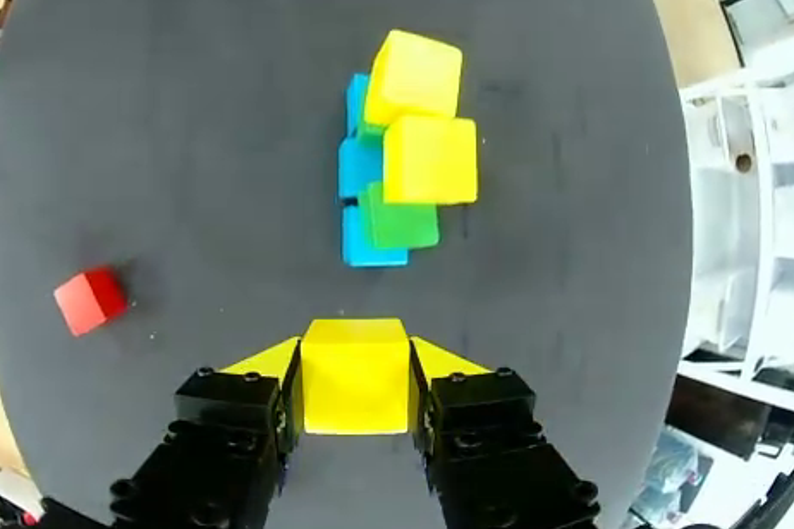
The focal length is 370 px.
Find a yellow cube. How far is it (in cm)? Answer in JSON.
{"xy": [428, 150], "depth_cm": 12.7}
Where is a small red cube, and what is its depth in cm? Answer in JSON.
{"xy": [91, 299], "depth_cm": 15.3}
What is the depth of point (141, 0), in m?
0.189
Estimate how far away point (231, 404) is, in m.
0.067
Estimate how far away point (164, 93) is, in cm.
19.2
